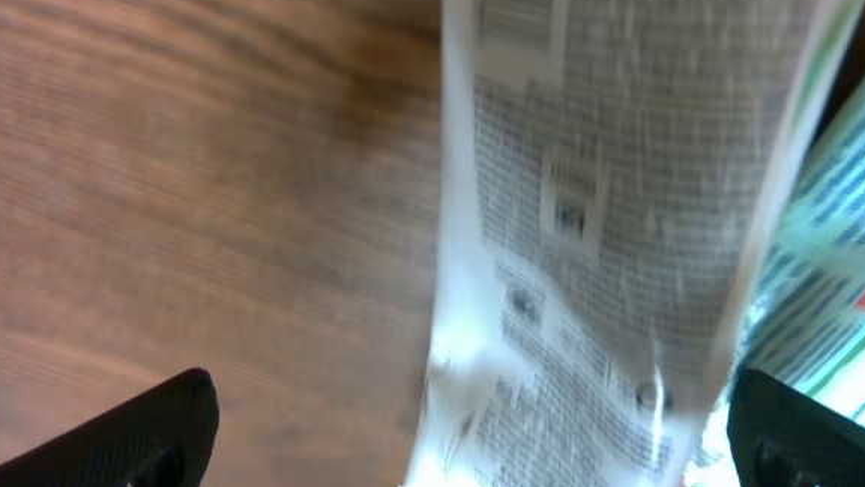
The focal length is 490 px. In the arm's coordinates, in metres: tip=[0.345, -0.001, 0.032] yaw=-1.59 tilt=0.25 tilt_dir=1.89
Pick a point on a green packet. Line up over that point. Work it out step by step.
Green packet: at (855, 260)
Going straight down, the gripper lands at: (497, 278)
Gap right in the picture ≈ 0.062 m
Gap up in the picture ≈ 0.034 m
Picture right, in the arm's axes = (cos(yaw), sin(yaw)) = (cos(-1.59), sin(-1.59)) = (-0.019, -1.000)
Picture up, in the arm's axes = (-sin(yaw), cos(yaw)) = (1.000, -0.019)
Move = gap right × picture right + gap up × picture up = 0.062 × (-0.019, -1.000) + 0.034 × (1.000, -0.019) = (0.033, -0.063) m
Target = tip + move = (0.345, -0.001) + (0.033, -0.063) = (0.378, -0.064) m
Distance to move = √(0.033² + (-0.063)²) = 0.071 m
Lined up before the move (within 0.02 m)? 0.071 ≥ 0.02, so no
